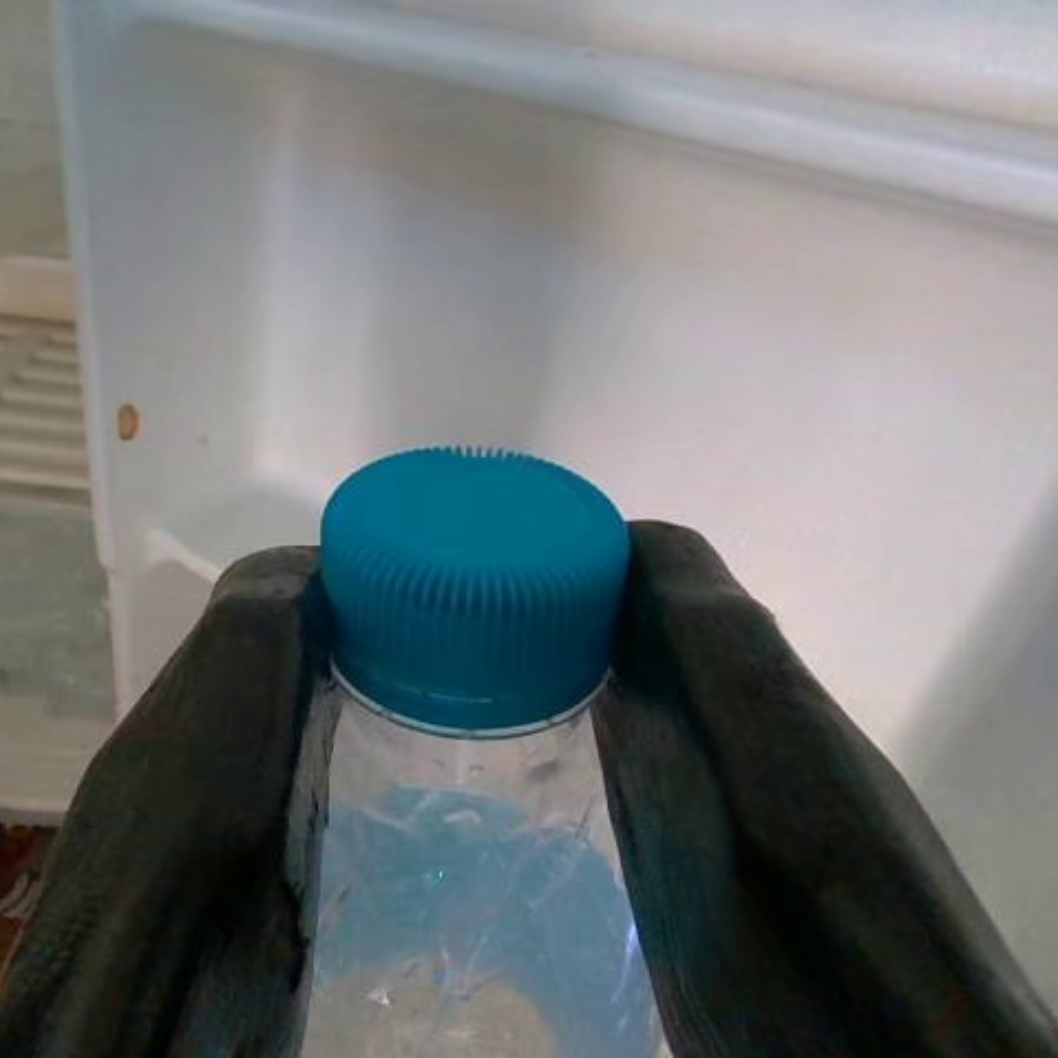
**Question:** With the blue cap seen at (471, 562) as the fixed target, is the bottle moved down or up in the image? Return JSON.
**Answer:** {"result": "up"}

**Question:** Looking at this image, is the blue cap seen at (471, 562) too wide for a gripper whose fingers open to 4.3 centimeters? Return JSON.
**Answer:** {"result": false}

